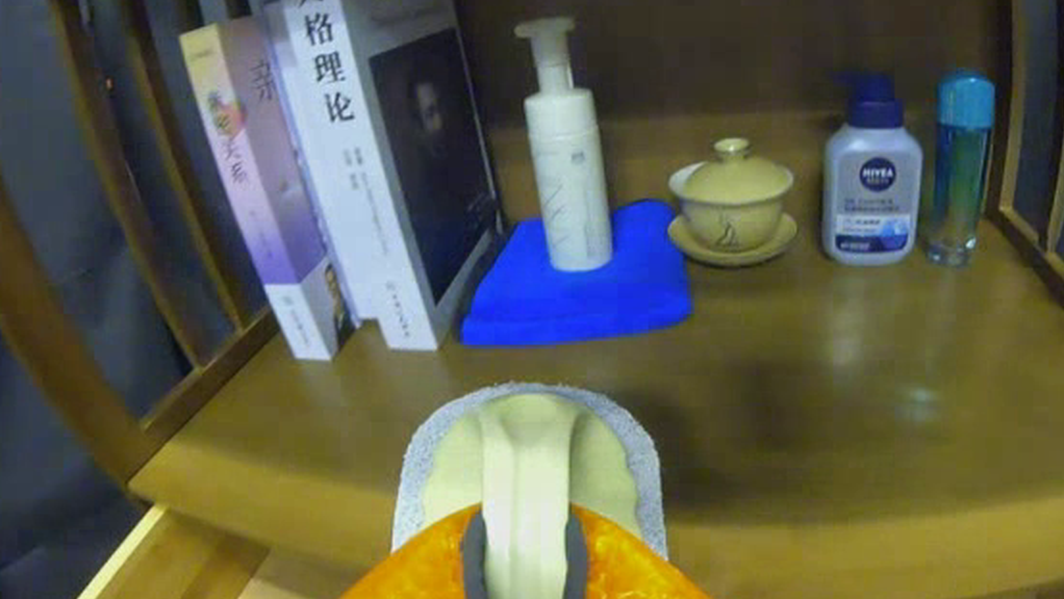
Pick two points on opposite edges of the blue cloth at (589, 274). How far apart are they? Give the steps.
Physical size ≈ 13.0 cm
Endpoints: (476, 294), (683, 259)
Size in the image = sqrt((683 - 476)^2 + (294 - 259)^2) = 210 px
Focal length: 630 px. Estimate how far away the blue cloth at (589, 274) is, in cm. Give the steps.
Depth = focal length * physical size / size in the image = 630 * 13.0 / 210 = 39.0 cm
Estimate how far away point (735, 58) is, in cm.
41.2
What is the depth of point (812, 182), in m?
0.440
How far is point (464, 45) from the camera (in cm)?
44.9
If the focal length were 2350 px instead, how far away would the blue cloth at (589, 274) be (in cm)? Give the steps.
Depth = focal length * physical size / size in the image = 2350 * 13.0 / 210 = 145.5 cm
